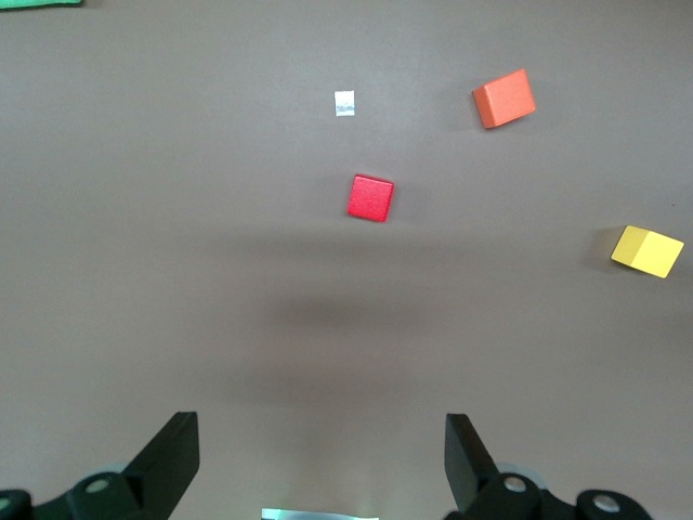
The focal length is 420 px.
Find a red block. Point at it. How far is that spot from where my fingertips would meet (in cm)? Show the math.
Where the fingertips would meet: pixel (323, 423), depth ≈ 16.4 cm
Red block: pixel (371, 194), depth ≈ 52.1 cm
Ahead = object depth - fingertip depth = 52.1 - 16.4 = 35.7 cm
Right of the fingertips ≈ 3.8 cm
Down from the fingertips ≈ -14.9 cm
Distance = sqrt(ahead^2 + right^2 + down^2) = sqrt(35.7^2 + 3.8^2 + (-14.9)^2) = 38.9 cm
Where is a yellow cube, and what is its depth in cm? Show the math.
Pixel: (648, 251)
Edge pixels: (640, 270), (654, 232)
Size in the image = sqrt((654 - 640)^2 + (270 - 232)^2) = 40 px
True size ≈ 4.9 cm
Distance = focal length * true size / size in the image = 420 * 4.9 / 40 = 51.5 cm
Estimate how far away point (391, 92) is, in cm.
52.5
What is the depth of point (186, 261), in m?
0.588
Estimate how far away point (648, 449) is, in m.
0.649
